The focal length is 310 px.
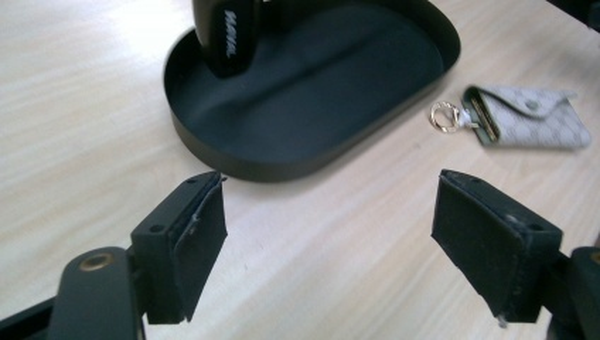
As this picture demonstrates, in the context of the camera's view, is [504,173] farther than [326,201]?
Yes

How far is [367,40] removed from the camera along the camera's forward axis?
32.0 centimetres

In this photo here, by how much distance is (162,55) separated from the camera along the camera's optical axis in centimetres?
26.4

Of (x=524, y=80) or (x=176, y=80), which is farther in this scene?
(x=524, y=80)

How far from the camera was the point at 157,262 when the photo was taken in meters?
0.07

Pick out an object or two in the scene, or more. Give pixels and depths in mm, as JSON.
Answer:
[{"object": "fob", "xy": [231, 33], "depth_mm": 190}]

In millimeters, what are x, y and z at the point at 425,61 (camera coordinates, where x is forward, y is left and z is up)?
(321, -131, 114)

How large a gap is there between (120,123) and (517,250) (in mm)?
245

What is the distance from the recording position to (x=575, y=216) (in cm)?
25.6

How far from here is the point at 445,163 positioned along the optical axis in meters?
0.26

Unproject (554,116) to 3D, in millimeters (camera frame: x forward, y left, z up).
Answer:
(281, -234, 49)

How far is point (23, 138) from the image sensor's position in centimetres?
20.7

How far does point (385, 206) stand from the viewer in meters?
0.23

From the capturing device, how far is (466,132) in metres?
0.28

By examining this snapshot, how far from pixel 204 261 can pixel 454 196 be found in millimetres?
72

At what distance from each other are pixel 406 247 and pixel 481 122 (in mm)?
147

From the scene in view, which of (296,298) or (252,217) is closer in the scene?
(296,298)

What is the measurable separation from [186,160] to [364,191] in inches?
5.22
